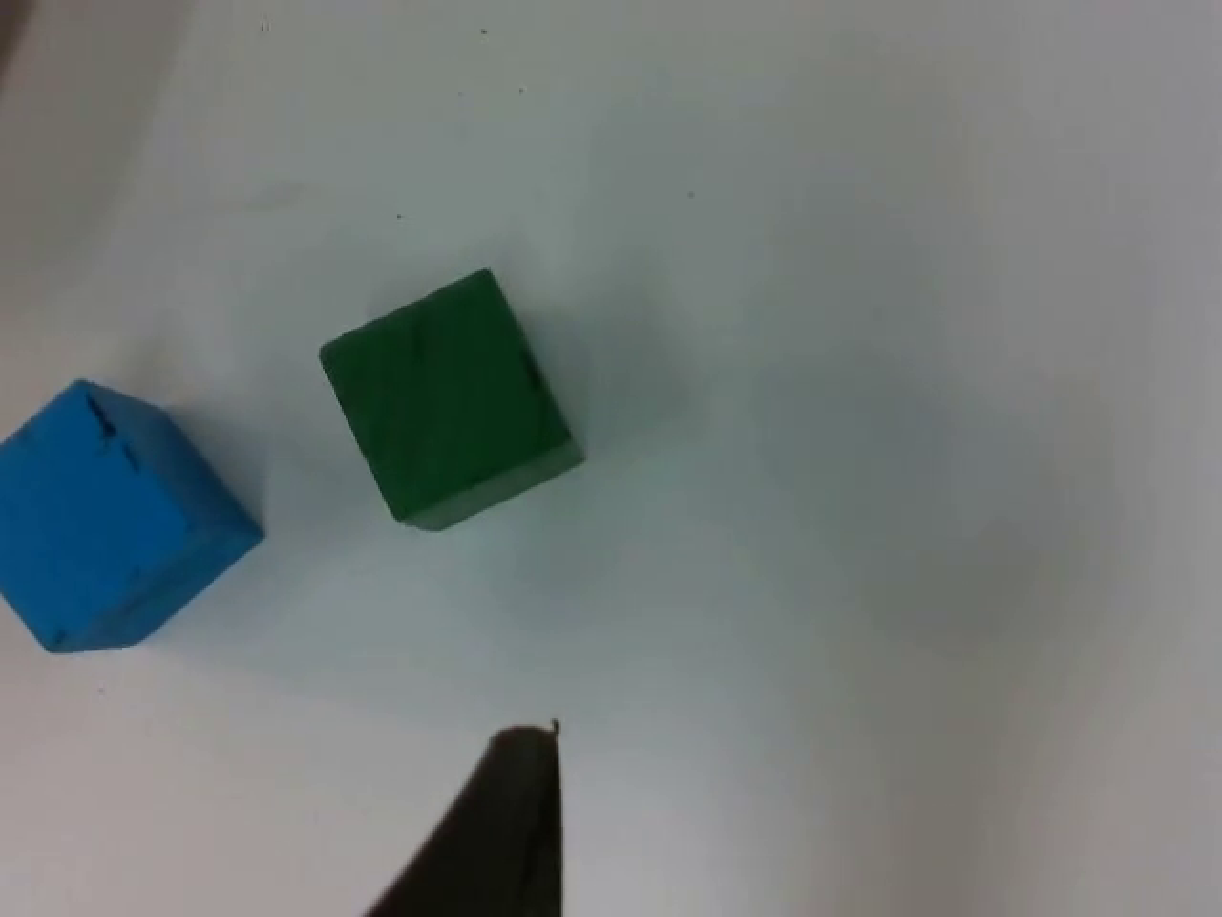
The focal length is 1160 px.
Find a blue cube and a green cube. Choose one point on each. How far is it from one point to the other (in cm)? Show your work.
Blue cube: at (121, 524), depth ~ 29.4 cm
Green cube: at (447, 402), depth ~ 29.0 cm
Offset across the image ~ 8.7 cm
Depth offset = 29.4 - 29.0 = 0.4 cm
Total distance = sqrt(offset across the image**2 + depth offset**2) = sqrt(8.7**2 + 0.4**2) = 8.7 cm
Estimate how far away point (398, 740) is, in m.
0.333
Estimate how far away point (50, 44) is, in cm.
36.1
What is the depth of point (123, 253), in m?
0.353
